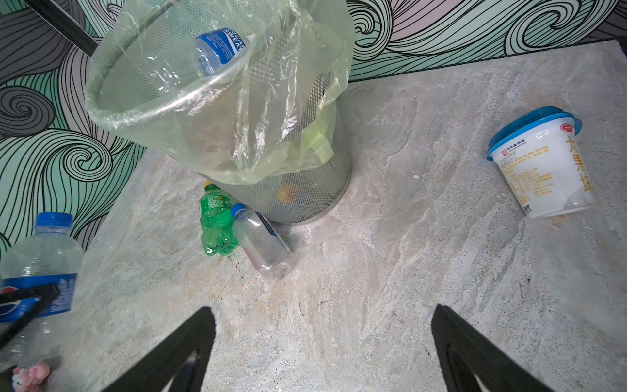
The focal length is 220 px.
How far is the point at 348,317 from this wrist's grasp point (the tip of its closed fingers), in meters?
0.255

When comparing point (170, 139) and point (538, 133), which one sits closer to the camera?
point (170, 139)

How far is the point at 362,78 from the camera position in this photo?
0.544 metres

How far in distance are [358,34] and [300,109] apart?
0.391 metres

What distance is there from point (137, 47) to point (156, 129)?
0.679ft

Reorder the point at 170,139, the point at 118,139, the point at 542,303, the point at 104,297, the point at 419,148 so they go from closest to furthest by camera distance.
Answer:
the point at 170,139 → the point at 542,303 → the point at 419,148 → the point at 104,297 → the point at 118,139

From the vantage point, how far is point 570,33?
1.321 ft

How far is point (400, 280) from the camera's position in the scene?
0.317m

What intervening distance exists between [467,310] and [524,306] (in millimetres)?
61

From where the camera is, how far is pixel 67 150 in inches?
22.87

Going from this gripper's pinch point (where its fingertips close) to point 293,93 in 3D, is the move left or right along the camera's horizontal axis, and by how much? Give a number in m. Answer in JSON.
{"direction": "left", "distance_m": 0.023}

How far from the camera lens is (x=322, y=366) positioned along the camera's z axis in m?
0.302

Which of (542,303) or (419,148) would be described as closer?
(542,303)

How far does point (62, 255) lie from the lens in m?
0.255

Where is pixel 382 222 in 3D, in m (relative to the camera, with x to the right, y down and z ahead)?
(0.099, 0.046, 0.362)

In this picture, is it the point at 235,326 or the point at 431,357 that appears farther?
the point at 235,326

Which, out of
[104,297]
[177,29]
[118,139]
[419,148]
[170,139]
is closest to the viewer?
[170,139]

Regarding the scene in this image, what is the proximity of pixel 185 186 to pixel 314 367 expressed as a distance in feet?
1.610

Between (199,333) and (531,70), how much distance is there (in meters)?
0.586

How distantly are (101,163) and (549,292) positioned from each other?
1.013 meters

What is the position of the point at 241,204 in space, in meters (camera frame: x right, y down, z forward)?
(-0.156, 0.021, 0.427)

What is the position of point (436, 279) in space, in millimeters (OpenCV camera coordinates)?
(157, 112, 304)

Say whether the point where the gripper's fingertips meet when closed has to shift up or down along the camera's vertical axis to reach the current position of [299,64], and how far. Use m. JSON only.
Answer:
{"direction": "up", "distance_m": 0.146}

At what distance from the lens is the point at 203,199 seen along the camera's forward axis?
431mm

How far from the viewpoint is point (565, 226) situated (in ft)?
0.933

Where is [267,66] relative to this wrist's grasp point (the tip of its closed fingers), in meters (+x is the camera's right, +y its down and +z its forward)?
(-0.039, -0.137, 0.068)

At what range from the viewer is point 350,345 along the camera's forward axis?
30.2 cm
